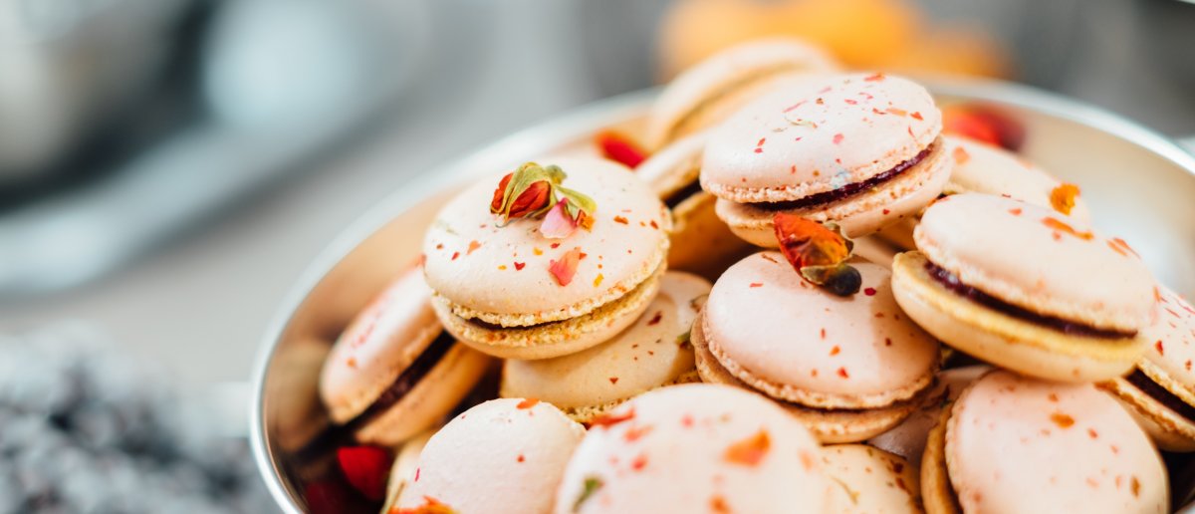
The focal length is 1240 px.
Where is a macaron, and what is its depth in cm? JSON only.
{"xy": [1027, 289], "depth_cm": 20.8}
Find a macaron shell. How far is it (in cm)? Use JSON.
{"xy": [1006, 333], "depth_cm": 20.9}
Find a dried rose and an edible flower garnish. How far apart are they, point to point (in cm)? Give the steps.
Dried rose: at (818, 252), depth: about 22.7 cm
Edible flower garnish: at (543, 199), depth: about 24.9 cm
Offset across the image: about 5.3 cm
Depth offset = 24.9 - 22.7 = 2.2 cm
Total distance = sqrt(offset across the image^2 + depth offset^2) = sqrt(5.3^2 + 2.2^2) = 5.7 cm
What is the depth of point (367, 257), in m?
0.320
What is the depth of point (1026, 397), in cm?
21.5
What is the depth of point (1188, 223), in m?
0.281
